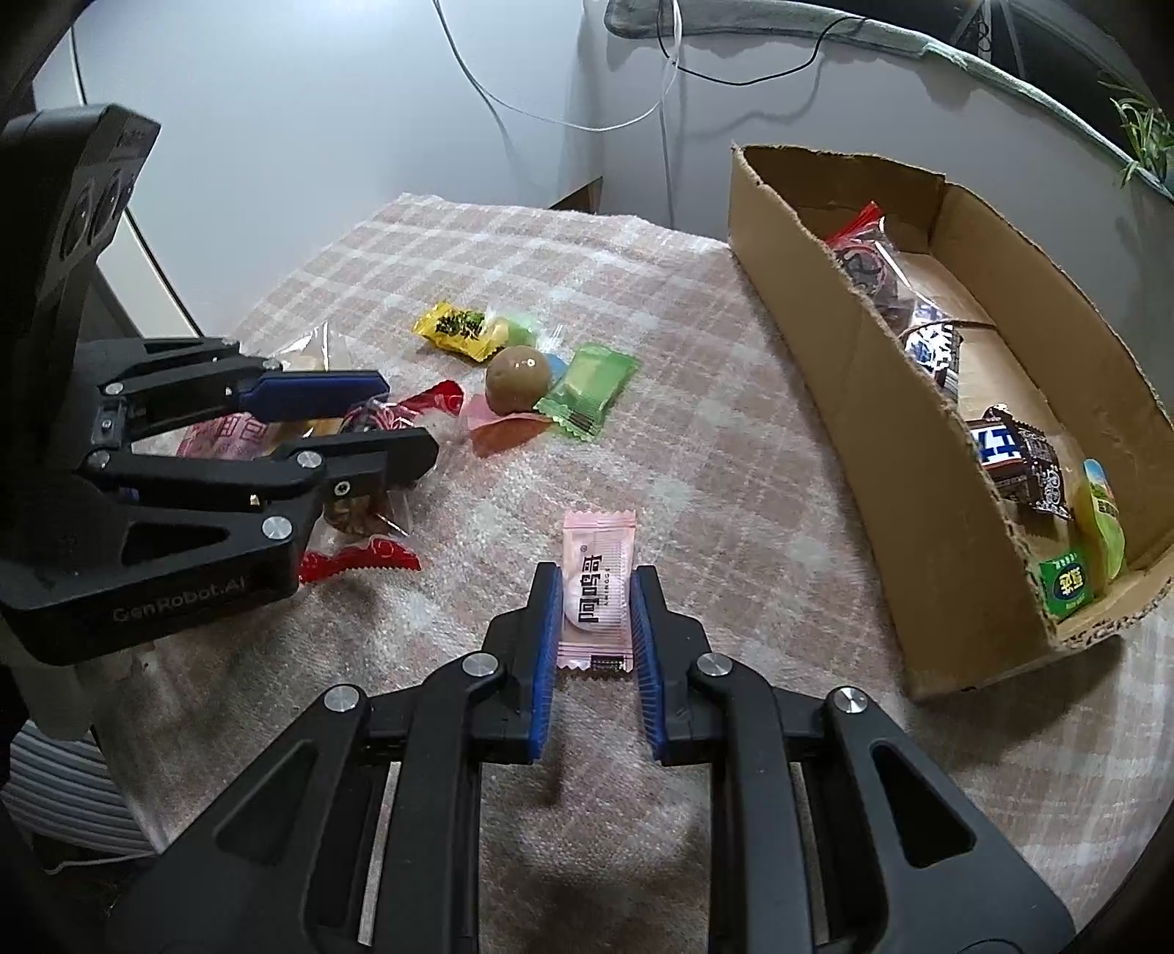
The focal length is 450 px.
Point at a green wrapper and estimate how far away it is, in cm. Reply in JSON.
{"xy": [596, 376], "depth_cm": 17.1}
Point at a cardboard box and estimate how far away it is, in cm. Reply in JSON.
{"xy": [955, 564], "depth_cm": 7.8}
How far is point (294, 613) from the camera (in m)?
0.129
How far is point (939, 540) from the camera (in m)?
0.084
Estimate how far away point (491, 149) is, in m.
0.432
